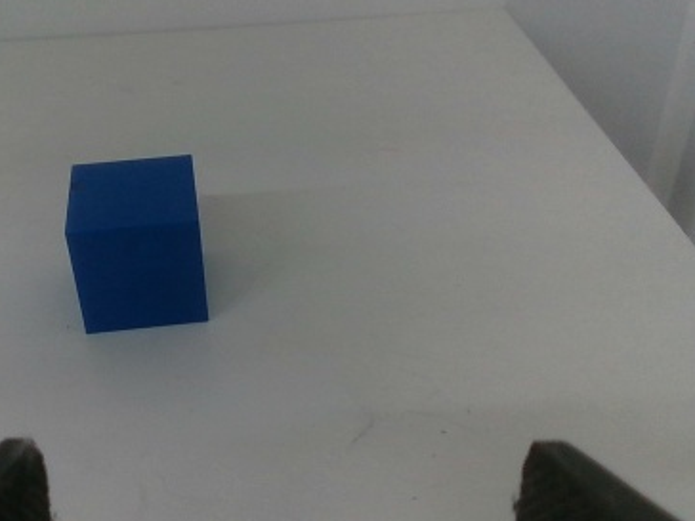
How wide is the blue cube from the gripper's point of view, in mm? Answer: I'd put it at 50 mm.
